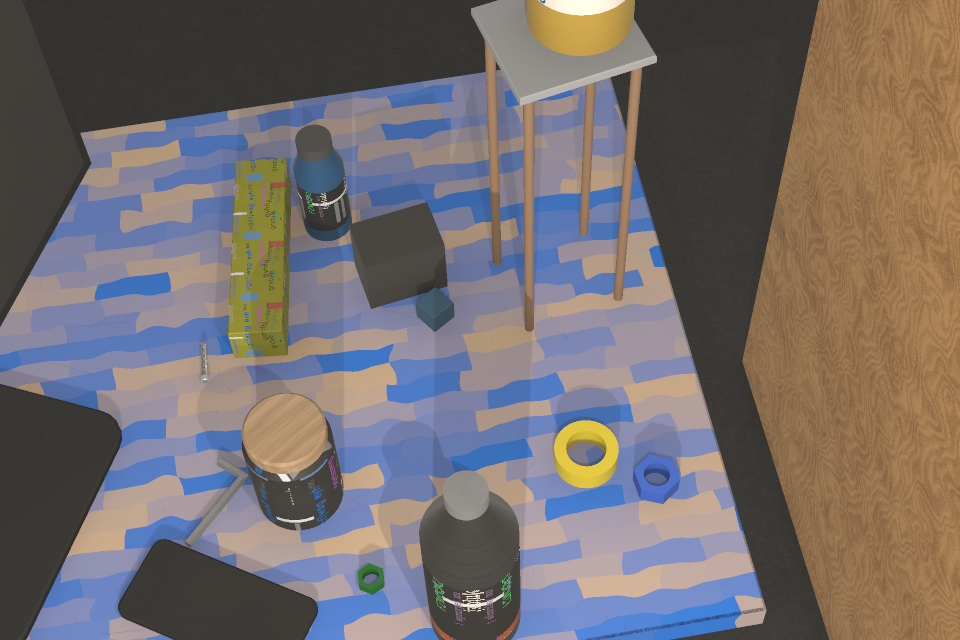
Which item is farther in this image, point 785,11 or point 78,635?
point 785,11

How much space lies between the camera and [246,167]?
1.394m

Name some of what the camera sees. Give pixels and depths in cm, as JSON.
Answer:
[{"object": "cube", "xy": [435, 309], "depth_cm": 132.5}]

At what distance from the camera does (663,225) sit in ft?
7.187

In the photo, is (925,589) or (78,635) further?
(925,589)

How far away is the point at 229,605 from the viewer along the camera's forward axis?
120.1cm

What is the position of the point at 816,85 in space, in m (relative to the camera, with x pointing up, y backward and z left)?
(0.232, -1.564, -0.333)

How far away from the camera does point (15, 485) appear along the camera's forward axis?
1.260 metres

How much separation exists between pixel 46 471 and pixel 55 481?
0.013 m

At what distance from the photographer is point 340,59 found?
2.376 metres

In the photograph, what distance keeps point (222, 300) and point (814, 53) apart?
633mm

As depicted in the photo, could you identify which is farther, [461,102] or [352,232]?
[461,102]

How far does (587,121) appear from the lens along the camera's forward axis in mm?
1261

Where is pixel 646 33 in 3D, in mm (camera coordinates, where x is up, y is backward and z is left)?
(433, -2387, -252)

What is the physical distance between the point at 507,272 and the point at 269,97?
1.064 meters

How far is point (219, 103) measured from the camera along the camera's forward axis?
233.5 cm

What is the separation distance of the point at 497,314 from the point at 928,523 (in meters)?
0.448

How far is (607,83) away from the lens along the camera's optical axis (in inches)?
58.52
